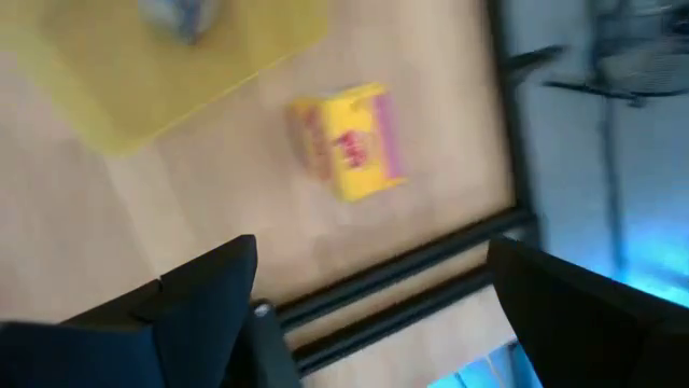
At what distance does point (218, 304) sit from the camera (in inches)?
3.14

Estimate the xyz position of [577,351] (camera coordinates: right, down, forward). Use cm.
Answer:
(4.8, 3.3, 7.2)

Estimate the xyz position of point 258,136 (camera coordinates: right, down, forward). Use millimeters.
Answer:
(-76, -51, 316)

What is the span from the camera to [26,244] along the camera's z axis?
275 mm

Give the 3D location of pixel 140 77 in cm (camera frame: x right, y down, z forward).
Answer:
(-16.3, -9.3, 27.9)

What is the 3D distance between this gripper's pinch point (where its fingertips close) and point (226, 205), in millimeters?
239

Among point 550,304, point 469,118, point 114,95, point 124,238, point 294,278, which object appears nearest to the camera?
point 550,304

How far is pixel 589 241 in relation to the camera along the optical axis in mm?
469

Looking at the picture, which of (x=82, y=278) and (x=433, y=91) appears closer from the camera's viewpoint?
(x=82, y=278)

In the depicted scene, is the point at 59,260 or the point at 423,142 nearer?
the point at 59,260

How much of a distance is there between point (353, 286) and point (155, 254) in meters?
0.188

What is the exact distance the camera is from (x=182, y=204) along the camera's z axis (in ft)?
1.005

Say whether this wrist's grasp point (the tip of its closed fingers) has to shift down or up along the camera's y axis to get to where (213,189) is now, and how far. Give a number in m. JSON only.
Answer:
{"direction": "up", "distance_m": 0.022}

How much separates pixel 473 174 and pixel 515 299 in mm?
321

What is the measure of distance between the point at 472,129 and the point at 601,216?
0.245 m

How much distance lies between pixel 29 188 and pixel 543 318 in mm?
348

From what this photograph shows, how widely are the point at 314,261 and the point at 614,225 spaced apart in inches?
16.64

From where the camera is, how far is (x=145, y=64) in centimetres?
27.8

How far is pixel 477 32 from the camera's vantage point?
36.3 centimetres

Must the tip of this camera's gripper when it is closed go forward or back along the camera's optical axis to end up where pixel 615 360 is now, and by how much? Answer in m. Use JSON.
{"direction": "back", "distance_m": 0.046}

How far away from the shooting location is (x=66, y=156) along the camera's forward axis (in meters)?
0.273

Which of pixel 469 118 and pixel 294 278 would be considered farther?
pixel 469 118

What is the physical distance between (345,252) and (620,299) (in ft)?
0.997

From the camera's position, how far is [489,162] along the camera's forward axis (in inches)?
15.62

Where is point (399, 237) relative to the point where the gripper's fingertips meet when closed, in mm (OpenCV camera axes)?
(51, 30, 271)

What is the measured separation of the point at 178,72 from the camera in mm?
286

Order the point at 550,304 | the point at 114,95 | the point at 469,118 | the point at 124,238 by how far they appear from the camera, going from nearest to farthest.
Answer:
1. the point at 550,304
2. the point at 114,95
3. the point at 124,238
4. the point at 469,118
